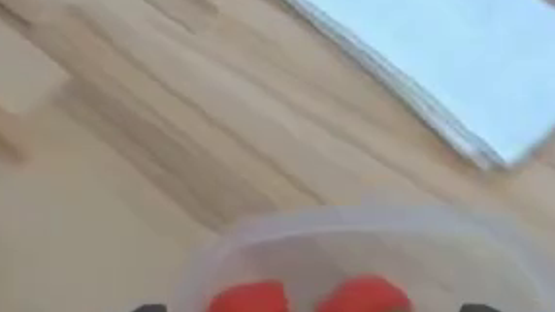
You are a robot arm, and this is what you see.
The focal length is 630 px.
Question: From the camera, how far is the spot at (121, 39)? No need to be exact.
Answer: 15 inches

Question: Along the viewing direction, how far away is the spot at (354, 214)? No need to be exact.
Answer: 13 inches

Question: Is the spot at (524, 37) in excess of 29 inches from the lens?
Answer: no

